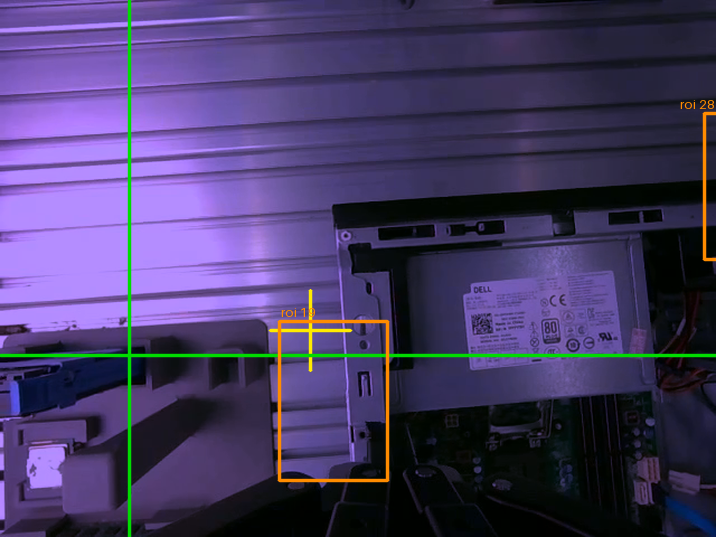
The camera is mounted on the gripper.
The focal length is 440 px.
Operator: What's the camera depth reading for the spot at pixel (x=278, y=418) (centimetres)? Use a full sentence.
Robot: Seen from the camera, the spot at pixel (x=278, y=418) lies at a depth of 36.8 cm.
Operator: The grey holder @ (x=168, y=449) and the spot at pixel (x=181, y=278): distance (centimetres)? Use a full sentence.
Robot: The direct distance between the grey holder @ (x=168, y=449) and the spot at pixel (x=181, y=278) works out to 13.7 cm.
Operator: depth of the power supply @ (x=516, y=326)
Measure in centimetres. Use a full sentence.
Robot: The range from the camera to the power supply @ (x=516, y=326) is 21.7 cm.
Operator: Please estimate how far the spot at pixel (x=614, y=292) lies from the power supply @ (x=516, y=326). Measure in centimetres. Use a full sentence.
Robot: Measured in 3D, the distance from the spot at pixel (x=614, y=292) to the power supply @ (x=516, y=326) is 5.3 cm.
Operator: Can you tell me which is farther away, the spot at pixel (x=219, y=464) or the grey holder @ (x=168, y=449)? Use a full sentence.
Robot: Of the spot at pixel (x=219, y=464) and the grey holder @ (x=168, y=449), the one sitting further away is the spot at pixel (x=219, y=464).
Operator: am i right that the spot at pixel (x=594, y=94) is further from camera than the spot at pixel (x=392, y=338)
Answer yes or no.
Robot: Yes.
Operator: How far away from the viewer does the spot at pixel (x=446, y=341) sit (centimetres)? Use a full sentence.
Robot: The spot at pixel (x=446, y=341) is at a depth of 21.6 cm.
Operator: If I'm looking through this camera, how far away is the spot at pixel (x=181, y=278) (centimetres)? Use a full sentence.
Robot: The spot at pixel (x=181, y=278) has a depth from the camera of 37.4 cm.
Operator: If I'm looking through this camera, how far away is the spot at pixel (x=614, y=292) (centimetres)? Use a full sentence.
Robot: The z-distance from the camera to the spot at pixel (x=614, y=292) is 21.9 cm.
